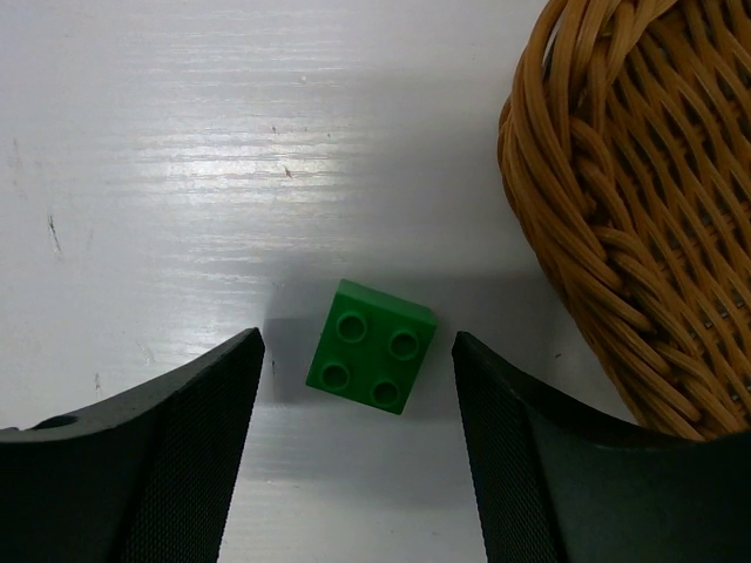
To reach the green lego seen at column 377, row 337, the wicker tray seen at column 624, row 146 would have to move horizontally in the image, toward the left.
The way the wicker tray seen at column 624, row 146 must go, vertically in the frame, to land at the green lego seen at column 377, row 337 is down.
